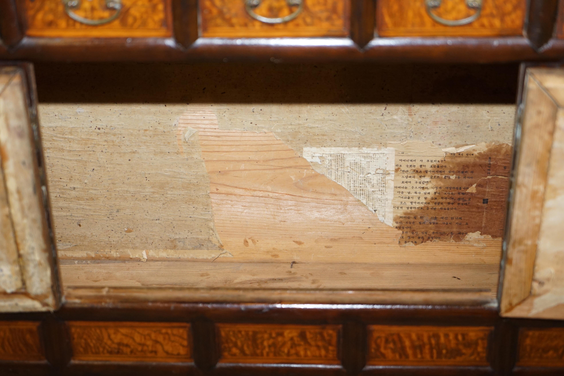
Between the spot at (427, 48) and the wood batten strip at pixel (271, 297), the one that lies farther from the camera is the wood batten strip at pixel (271, 297).
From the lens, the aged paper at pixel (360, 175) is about 702 mm away.
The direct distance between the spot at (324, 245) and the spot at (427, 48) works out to 325 mm.
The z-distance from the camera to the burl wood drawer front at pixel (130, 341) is 579 mm.
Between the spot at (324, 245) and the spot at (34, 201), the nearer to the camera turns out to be the spot at (34, 201).
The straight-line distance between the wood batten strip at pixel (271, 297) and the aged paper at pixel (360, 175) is 221 mm.
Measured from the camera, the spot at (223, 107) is 691 mm away.
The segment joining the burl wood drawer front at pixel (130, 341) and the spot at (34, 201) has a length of 174 mm.
